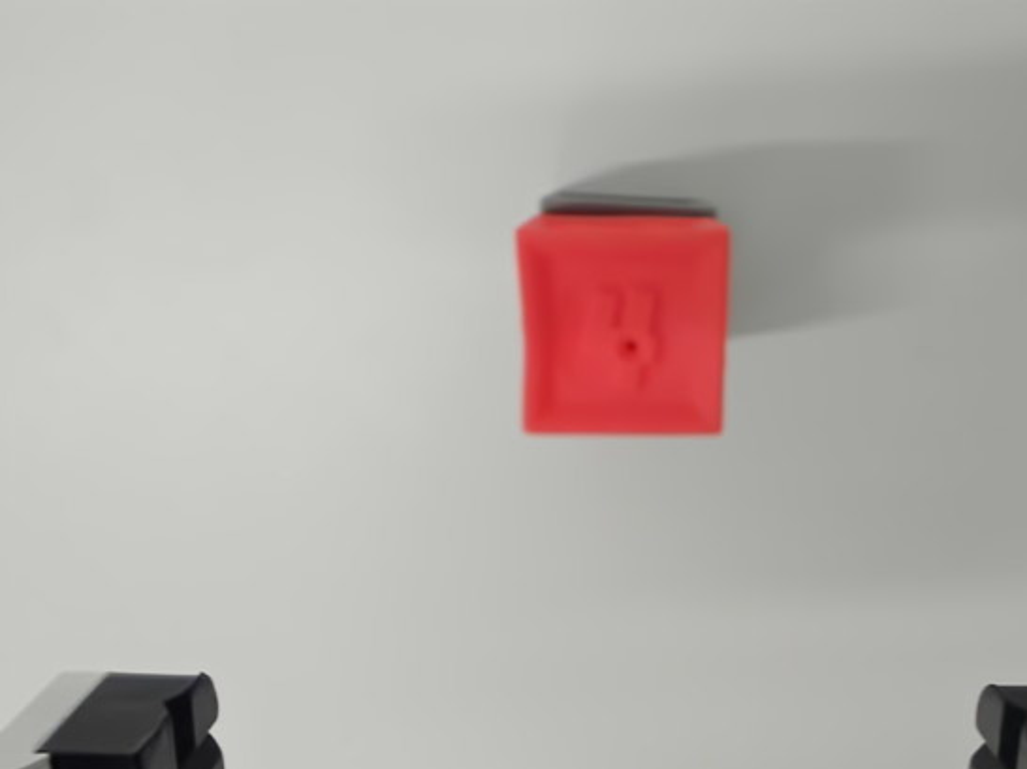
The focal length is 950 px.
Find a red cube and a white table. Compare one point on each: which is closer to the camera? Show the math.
Red cube: pixel (623, 328), depth ≈ 24.9 cm
White table: pixel (283, 470), depth ≈ 36.9 cm
Depths: 24.9 < 36.9
Closer: red cube
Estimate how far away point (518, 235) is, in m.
0.238
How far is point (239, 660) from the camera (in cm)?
39.1
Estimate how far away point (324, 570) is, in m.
0.380
